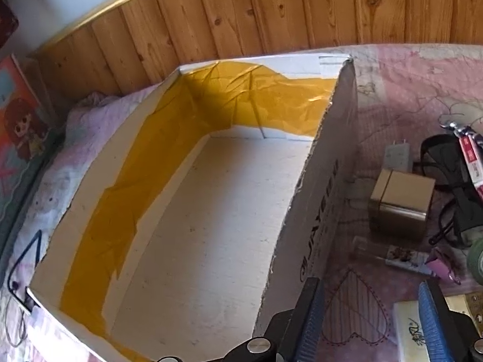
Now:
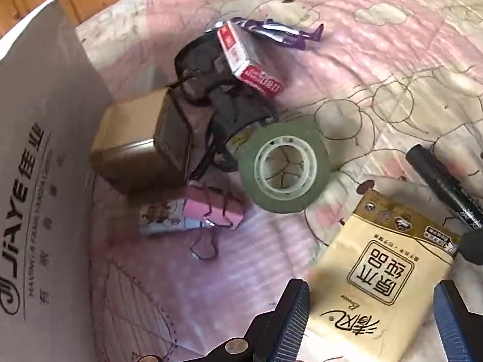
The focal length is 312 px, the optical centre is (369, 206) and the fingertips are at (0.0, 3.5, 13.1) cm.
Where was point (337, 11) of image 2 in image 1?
out of view
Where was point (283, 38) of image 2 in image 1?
out of view
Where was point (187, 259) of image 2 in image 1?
[414, 290]
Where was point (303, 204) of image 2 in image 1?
out of view
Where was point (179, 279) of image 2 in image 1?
[405, 301]
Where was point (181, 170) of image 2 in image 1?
[422, 233]
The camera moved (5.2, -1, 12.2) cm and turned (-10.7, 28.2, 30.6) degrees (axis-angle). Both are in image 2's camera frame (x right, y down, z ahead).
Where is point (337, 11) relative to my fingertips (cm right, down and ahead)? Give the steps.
Match in image 1: out of view, so can't triangulate
Depth by eye ~ 25.8 cm
Right of the camera ~ -3.1 cm
Down from the camera ~ -18.9 cm
From the fingertips = (right, down, depth) - fingertips = (-3.1, -18.9, 25.8) - (0.0, 3.5, 13.1) = (-3.1, -22.4, 12.7) cm
Between the fingers? no
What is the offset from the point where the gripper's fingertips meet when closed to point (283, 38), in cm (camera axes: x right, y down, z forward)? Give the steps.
Match in image 1: out of view, so can't triangulate
Depth by eye ~ 21.1 cm
Right of the camera ~ -6.7 cm
Down from the camera ~ -13.1 cm
From the fingertips = (right, down, depth) - fingertips = (-6.7, -13.1, 21.1) - (0.0, 3.5, 13.1) = (-6.7, -16.6, 8.0) cm
Between the fingers? no
